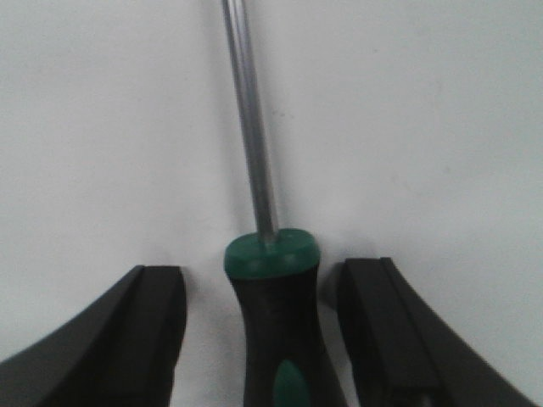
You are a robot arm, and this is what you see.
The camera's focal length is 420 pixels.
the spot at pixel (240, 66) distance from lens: 4in
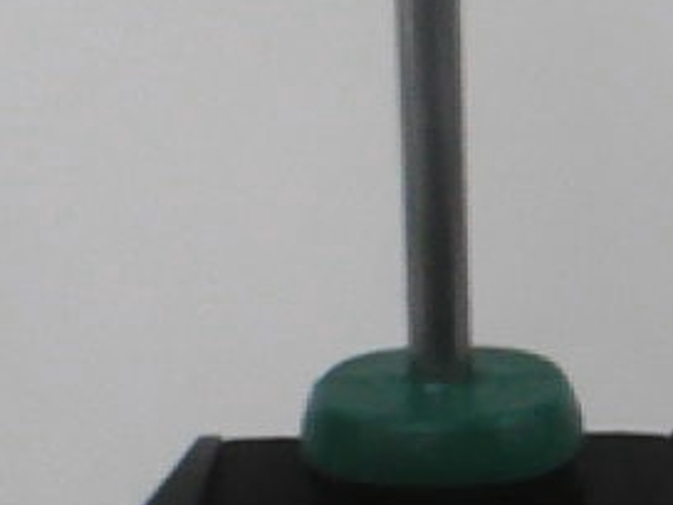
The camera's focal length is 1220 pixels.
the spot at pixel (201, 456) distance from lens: 4in
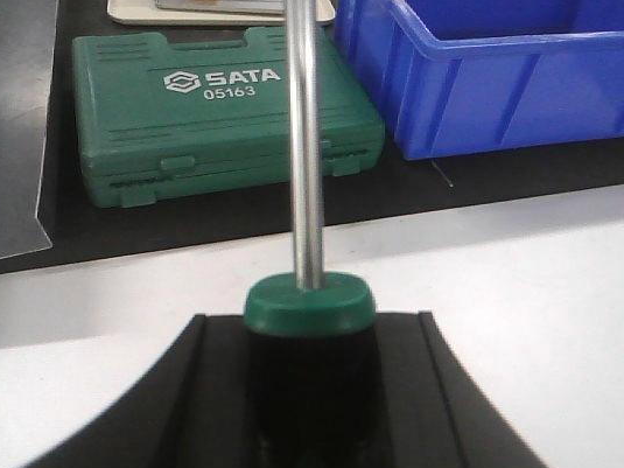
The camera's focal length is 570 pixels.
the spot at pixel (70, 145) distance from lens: 26in
